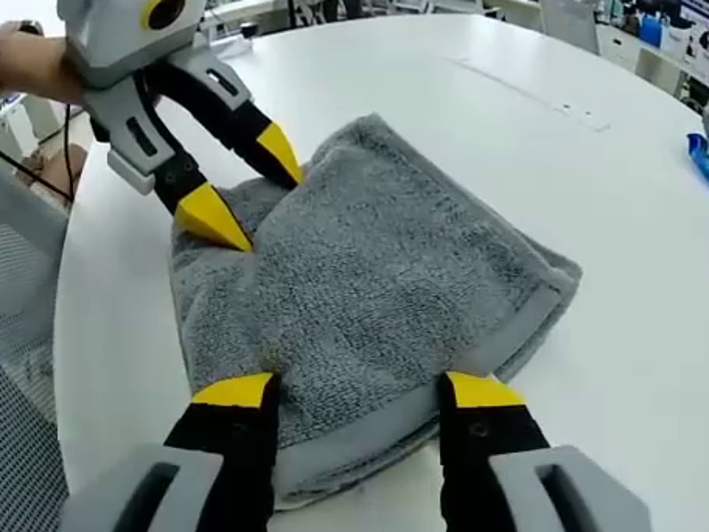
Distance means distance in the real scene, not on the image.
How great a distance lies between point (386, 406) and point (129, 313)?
0.161 meters

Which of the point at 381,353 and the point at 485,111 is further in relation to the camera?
the point at 485,111

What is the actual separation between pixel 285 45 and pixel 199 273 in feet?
1.959

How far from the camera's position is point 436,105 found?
31.8 cm

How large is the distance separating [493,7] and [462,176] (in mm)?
2855

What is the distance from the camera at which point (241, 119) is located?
17.5 cm

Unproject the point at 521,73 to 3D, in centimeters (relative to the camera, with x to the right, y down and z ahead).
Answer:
(27.0, -29.7, 40.7)

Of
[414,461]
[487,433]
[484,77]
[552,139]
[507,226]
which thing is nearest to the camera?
[487,433]

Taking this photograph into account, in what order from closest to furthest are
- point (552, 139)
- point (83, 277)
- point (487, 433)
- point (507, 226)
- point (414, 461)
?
point (487, 433), point (414, 461), point (507, 226), point (83, 277), point (552, 139)

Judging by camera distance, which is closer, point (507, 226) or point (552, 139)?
point (507, 226)

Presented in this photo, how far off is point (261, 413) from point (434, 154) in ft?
0.764

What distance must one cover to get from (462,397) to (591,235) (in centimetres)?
17.6

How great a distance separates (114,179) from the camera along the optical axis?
0.269 meters

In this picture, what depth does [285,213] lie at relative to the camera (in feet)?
0.569

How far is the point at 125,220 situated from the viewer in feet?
0.735

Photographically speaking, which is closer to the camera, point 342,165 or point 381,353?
point 381,353

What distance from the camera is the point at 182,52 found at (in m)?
0.149

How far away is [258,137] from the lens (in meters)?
0.181

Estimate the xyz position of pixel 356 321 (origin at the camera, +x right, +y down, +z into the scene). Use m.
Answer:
(0.001, 0.022, 0.132)

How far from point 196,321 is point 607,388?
207 mm

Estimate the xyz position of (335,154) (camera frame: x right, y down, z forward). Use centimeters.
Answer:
(-1.2, -6.8, 19.3)

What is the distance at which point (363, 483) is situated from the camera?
0.365ft

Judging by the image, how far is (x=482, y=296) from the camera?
5.16 inches
